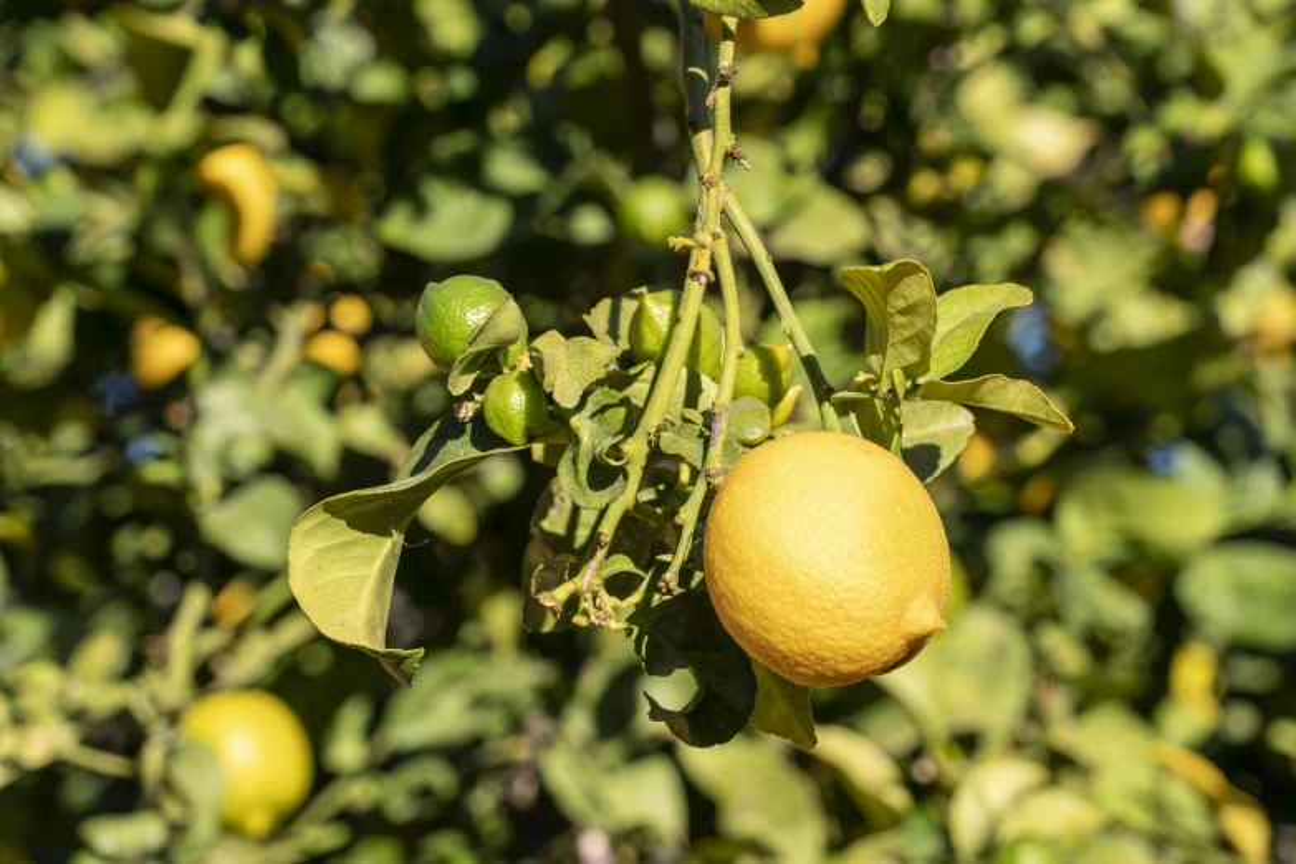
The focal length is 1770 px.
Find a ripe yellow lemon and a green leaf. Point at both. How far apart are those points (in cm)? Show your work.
Ripe yellow lemon: at (826, 558), depth ≈ 47.2 cm
Green leaf: at (374, 542), depth ≈ 51.1 cm
Gap in the image plane ≈ 12.7 cm
Depth gap = 51.1 - 47.2 = 3.9 cm
Distance = sqrt(gap in the image plane^2 + depth gap^2) = sqrt(12.7^2 + 3.9^2) = 13.3 cm
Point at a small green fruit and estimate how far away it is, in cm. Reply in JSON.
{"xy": [459, 318], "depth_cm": 51.7}
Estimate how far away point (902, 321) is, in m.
0.494
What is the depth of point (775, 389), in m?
0.537
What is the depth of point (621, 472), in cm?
49.6
